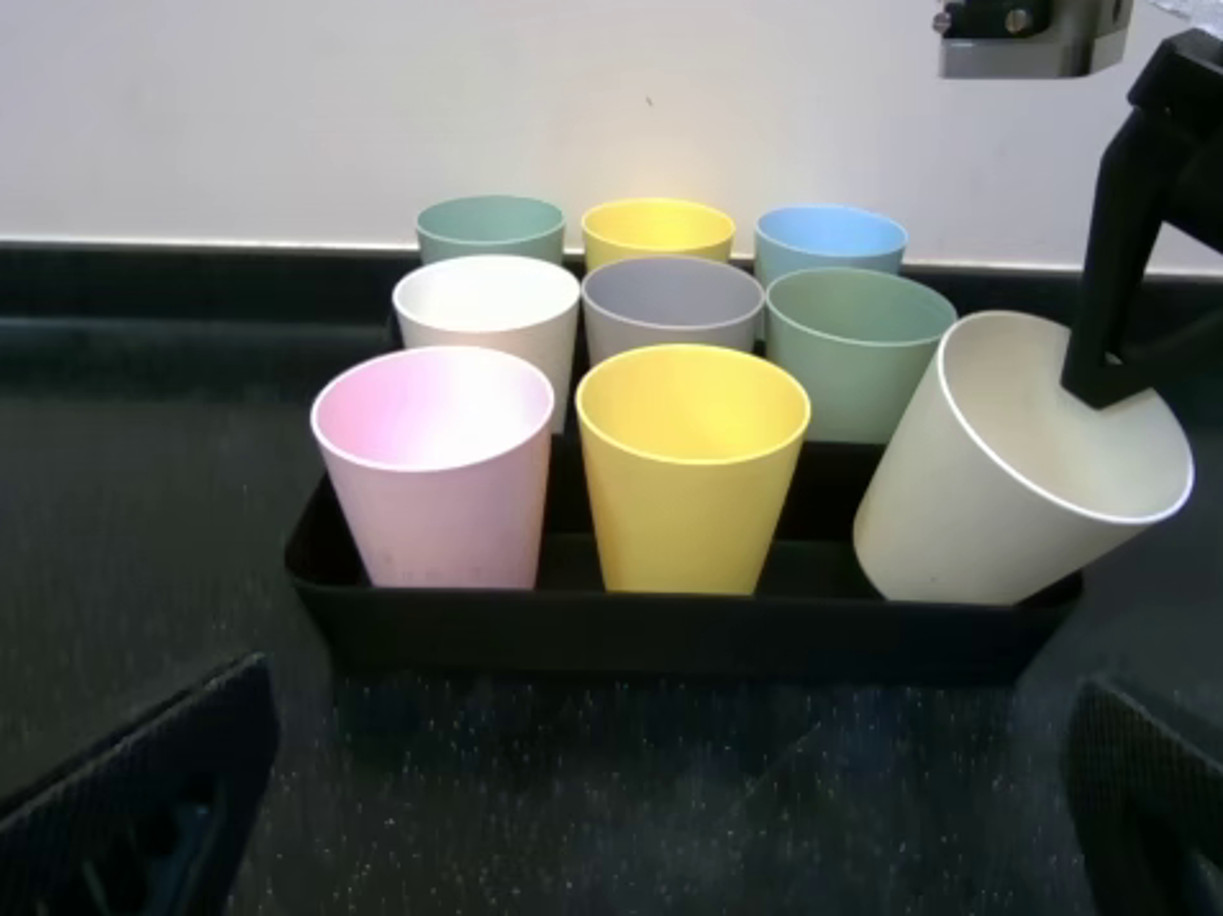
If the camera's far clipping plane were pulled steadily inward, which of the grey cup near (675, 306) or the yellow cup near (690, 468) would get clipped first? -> The grey cup.
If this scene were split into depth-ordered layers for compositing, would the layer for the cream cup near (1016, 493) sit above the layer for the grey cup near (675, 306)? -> Yes.
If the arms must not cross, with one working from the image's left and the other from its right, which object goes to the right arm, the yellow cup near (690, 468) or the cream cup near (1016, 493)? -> The cream cup.
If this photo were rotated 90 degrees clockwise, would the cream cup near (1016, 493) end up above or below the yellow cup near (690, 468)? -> Below.
